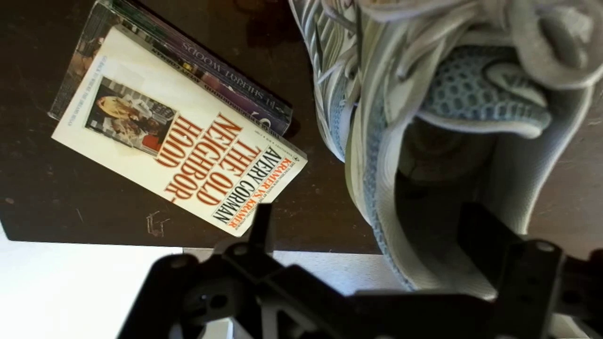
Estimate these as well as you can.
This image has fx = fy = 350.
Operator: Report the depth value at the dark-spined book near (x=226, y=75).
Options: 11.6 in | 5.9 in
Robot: 11.6 in
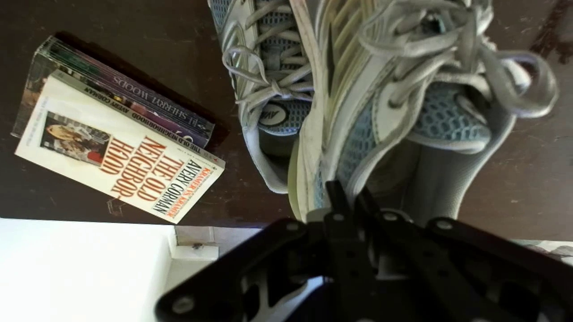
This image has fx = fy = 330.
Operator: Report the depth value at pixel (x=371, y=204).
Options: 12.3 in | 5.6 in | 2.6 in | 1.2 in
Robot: 5.6 in
